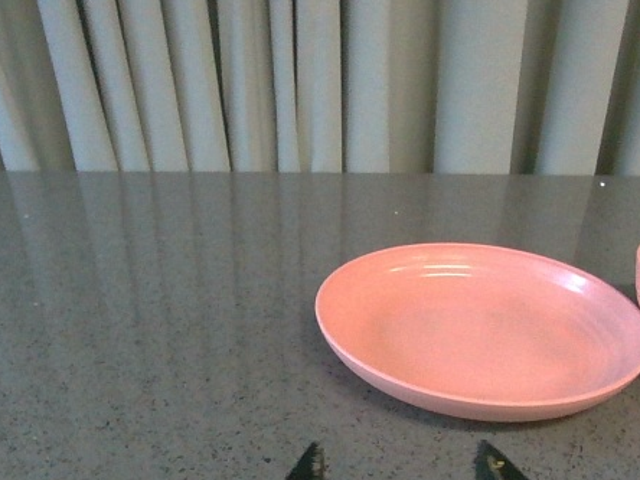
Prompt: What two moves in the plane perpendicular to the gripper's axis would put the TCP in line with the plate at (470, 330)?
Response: Shift 77 millimetres to the right and 116 millimetres down.

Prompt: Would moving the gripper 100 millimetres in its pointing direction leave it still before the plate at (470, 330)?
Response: yes

